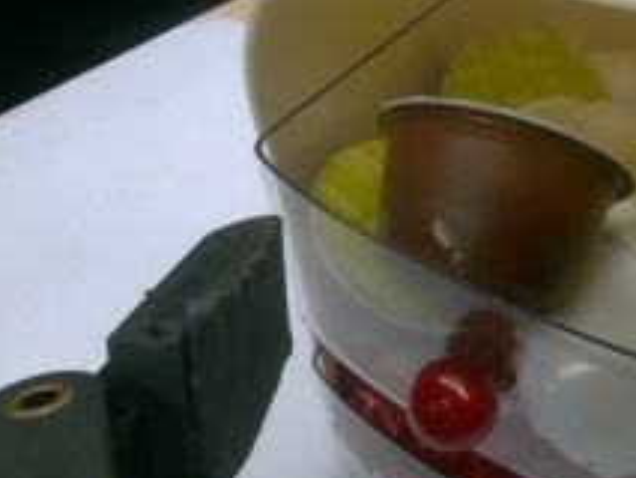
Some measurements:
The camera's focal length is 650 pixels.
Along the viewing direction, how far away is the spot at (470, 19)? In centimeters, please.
18.3 centimeters.

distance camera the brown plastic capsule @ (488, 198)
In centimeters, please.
11.0 centimeters.

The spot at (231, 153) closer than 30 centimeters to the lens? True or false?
False.

